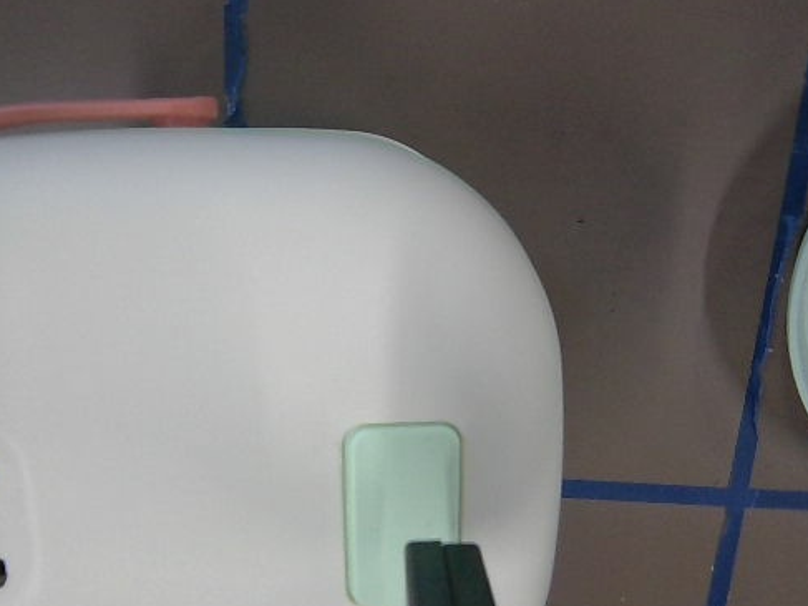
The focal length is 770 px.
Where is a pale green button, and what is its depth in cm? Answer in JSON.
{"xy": [402, 465], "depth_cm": 17.8}
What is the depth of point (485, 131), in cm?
32.5
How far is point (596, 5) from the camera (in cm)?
31.2
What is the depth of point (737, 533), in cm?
37.3
